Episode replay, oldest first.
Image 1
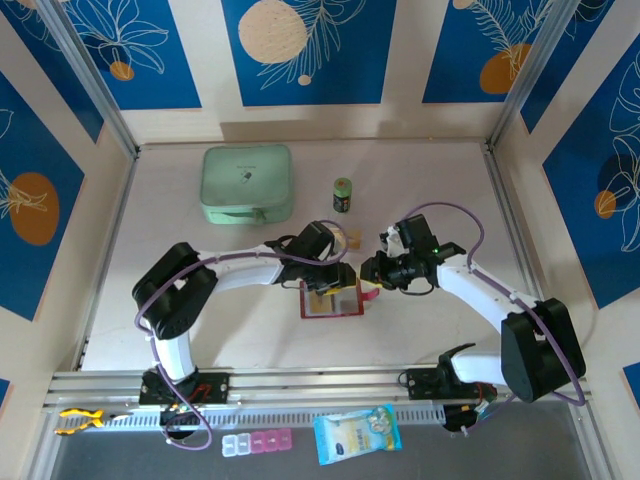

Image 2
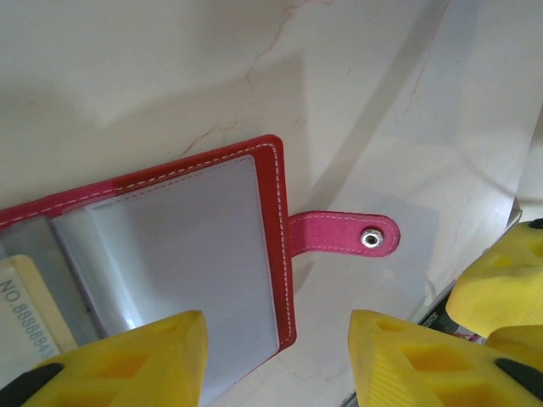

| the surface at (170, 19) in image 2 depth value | 0.091 m |
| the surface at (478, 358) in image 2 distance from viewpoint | 0.064 m |
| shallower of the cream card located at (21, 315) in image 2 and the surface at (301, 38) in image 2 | The cream card located at (21, 315) in image 2 |
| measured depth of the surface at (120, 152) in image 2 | 0.093 m |
